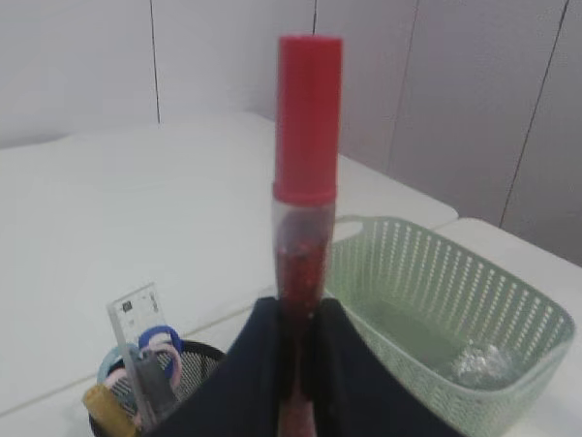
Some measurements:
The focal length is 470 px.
The camera's distance to pixel [516, 280] comes out to 43.2cm.
Pixel [239, 184] has a depth from the camera of 77.6cm.
The actual distance between pixel [232, 324] and pixel [516, 280] is close to 27.2cm.
Pixel [321, 27] is at a depth of 114.1cm.
The distance from the camera to pixel [232, 324] is 48.8cm.
Depth-wise, of pixel [393, 276] and pixel [509, 67], the nearer is pixel [393, 276].
Relative to the camera, pixel [40, 261] sits at a depth of 56.0cm.
A straight line from pixel [321, 27] to pixel [509, 67] would be 46.2cm long.
